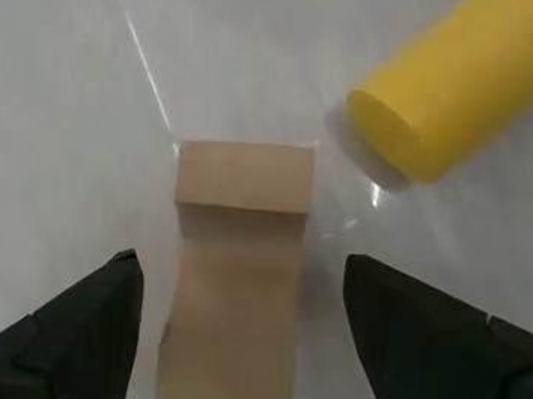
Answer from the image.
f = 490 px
[request] Printing this photo line by line beginning at the top, would the yellow cylinder at (499, 48) start printing earlier than the tan block at (240, 252)?
1) no
2) yes
[reply] 2
[request] Suppose a straight sweep across the picture passes the yellow cylinder at (499, 48) and then the tan block at (240, 252). Does it end on the right or left side?
1) right
2) left
[reply] 2
[request] To slide the tan block at (240, 252) horizontally in the image until it touches the yellow cylinder at (499, 48), which way does the tan block at (240, 252) move, right or left?
1) right
2) left
[reply] 1
[request] If a scanner read this picture from top to bottom, which of the yellow cylinder at (499, 48) or the tan block at (240, 252) would get scanned last?
1) the yellow cylinder
2) the tan block
[reply] 2
